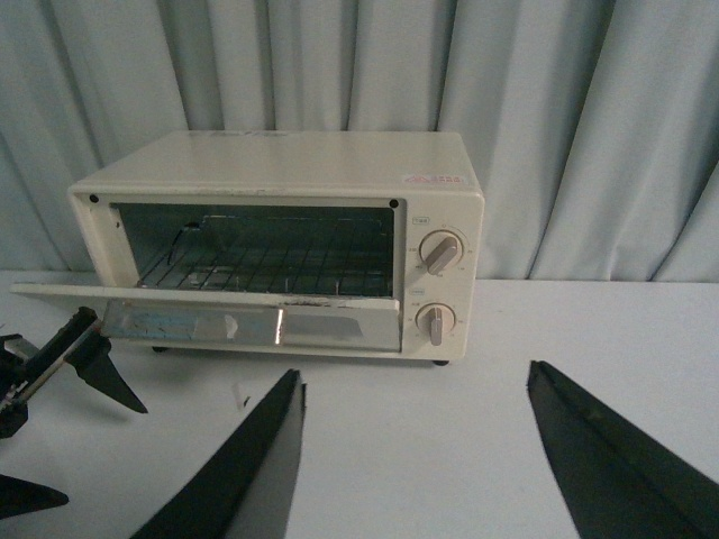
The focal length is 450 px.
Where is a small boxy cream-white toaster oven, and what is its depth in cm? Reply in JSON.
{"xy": [328, 244], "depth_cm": 58.9}
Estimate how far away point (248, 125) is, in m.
0.538
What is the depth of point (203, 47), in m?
0.497
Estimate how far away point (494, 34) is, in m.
0.453
